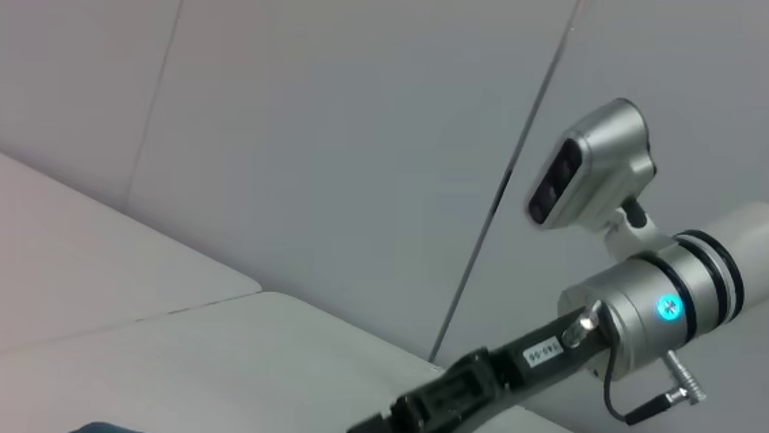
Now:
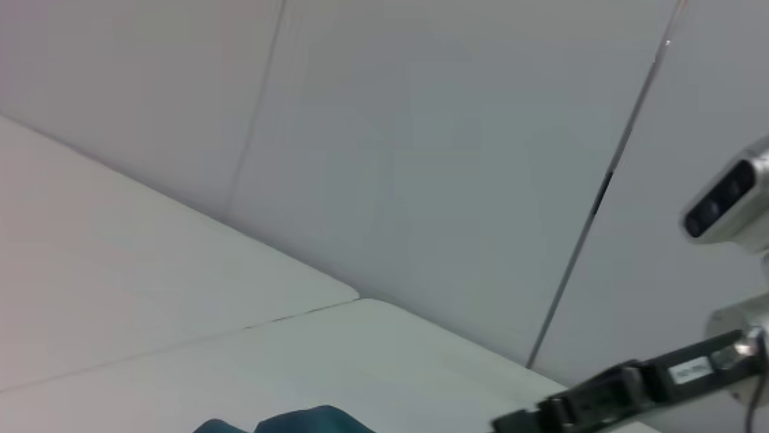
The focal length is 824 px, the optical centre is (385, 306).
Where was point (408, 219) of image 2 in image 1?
[312, 210]
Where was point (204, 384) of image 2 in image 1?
[83, 381]
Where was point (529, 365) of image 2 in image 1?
[431, 359]
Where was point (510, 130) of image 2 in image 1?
[413, 123]
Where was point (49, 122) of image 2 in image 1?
out of view
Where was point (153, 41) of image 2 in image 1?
[45, 20]
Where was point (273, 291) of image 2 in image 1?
[168, 283]
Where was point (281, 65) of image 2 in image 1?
[180, 49]
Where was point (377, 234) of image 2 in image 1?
[280, 225]
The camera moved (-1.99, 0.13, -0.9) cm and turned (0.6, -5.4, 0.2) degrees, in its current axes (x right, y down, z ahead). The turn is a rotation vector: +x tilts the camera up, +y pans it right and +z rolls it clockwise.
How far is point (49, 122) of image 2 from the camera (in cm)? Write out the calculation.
In image 1: out of view, so can't triangulate
Depth ≈ 103.8 cm
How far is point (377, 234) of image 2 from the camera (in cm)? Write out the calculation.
In image 1: (280, 225)
Lens distortion: small
With the camera's turn undone = (280, 225) rotated by (-0.6, 5.4, -0.2) degrees = (358, 235)
Shift in x = 358 − 377 = -19 px
Pixels from centre = 358 − 385 = -27 px
Depth = (focal length × move right − pixels from centre × move ahead) ÷ shift = (824 × (-1.99) − (-27) × (-0.9)) ÷ (-19) = (-1639.76 − 24.3) ÷ (-19) = -1664.06 ÷ (-19) = 87.6 cm
